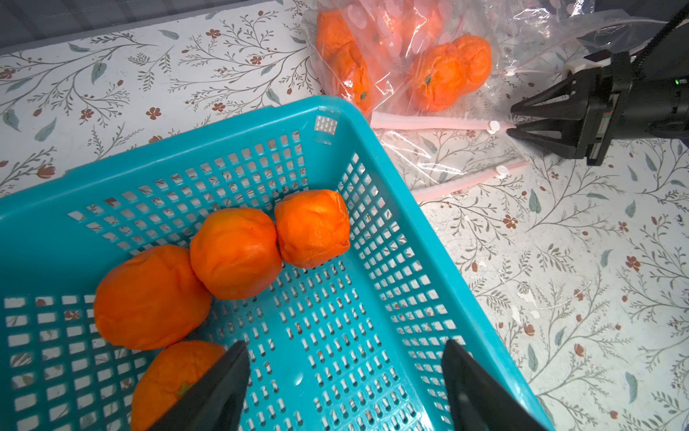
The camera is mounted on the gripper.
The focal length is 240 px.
the surface at (563, 327) camera range - 265 millimeters.
point-to-point distance the surface at (226, 397)–the surface at (268, 204) - 182 millimeters.
range to the surface at (404, 144) - 322 millimeters.
